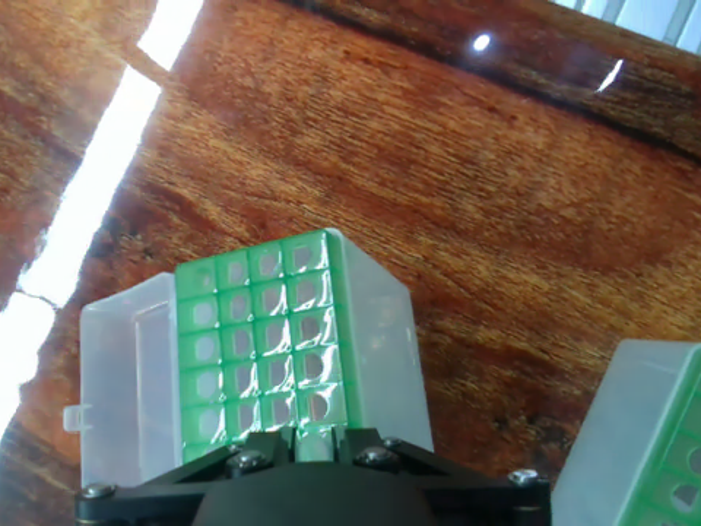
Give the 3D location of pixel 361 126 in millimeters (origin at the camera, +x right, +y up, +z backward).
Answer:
(7, 91, -441)

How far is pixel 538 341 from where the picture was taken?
0.42 meters

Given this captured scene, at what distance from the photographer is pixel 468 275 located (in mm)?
428

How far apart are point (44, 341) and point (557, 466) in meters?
0.35

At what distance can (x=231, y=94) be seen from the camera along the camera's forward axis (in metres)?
0.45

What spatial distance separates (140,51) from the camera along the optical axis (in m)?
0.46

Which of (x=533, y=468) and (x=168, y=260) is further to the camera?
(x=168, y=260)

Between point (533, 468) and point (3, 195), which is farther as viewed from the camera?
point (3, 195)

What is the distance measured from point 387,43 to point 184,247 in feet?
0.64

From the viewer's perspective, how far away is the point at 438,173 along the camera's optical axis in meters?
0.43

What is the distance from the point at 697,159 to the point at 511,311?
145 mm

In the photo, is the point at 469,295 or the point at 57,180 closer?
the point at 469,295

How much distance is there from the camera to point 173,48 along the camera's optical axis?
0.46 meters

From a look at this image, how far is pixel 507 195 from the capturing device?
428mm

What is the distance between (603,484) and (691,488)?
2.06 inches

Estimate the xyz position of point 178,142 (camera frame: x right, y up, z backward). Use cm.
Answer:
(-12.0, 8.4, -45.6)

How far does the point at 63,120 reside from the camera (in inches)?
18.37
